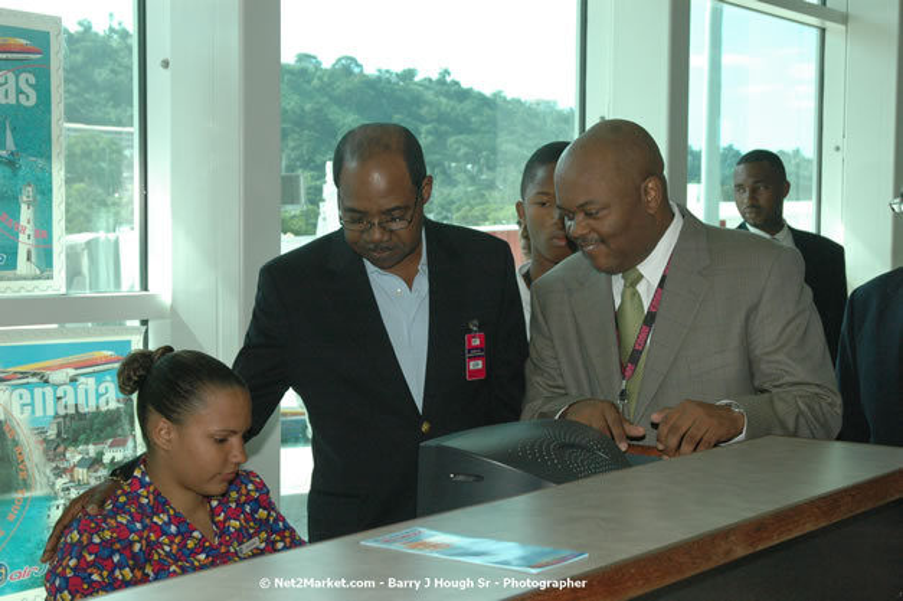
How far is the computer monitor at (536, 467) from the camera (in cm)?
146.9
